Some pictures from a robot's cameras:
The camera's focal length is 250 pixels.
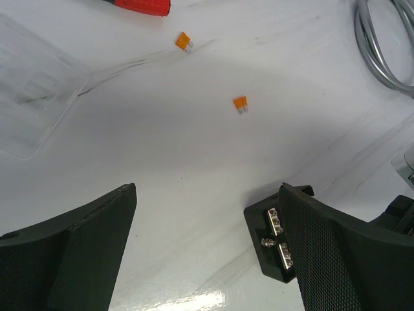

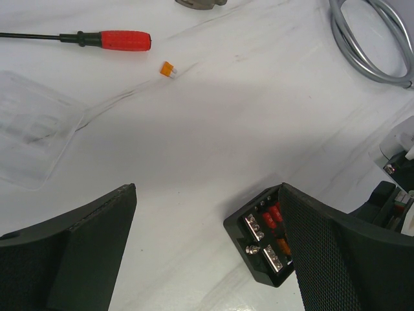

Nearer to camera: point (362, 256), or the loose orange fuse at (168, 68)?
point (362, 256)
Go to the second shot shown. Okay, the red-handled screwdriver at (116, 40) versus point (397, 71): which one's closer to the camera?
red-handled screwdriver at (116, 40)
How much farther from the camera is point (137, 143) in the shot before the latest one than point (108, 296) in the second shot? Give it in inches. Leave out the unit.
5.4
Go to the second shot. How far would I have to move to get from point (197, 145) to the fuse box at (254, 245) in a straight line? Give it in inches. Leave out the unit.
5.2
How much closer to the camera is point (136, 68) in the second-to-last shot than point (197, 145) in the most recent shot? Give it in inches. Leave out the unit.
2.0
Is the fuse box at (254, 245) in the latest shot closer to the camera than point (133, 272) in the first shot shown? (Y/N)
N.
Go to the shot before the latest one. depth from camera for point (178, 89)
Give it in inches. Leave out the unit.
11.0
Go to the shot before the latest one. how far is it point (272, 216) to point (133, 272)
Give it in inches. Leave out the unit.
6.0
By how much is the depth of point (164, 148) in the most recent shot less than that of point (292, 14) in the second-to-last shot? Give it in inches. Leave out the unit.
4.1
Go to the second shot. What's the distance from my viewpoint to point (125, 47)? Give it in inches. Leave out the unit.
11.6
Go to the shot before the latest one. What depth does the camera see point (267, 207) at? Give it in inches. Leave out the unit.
11.0
